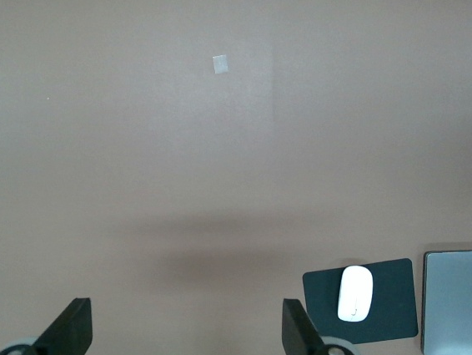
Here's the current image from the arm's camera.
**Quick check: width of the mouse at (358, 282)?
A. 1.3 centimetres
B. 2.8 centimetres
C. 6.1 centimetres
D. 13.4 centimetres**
C. 6.1 centimetres

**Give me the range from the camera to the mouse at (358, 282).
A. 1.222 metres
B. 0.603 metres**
B. 0.603 metres

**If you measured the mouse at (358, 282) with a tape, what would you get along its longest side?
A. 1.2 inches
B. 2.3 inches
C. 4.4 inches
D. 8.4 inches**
C. 4.4 inches

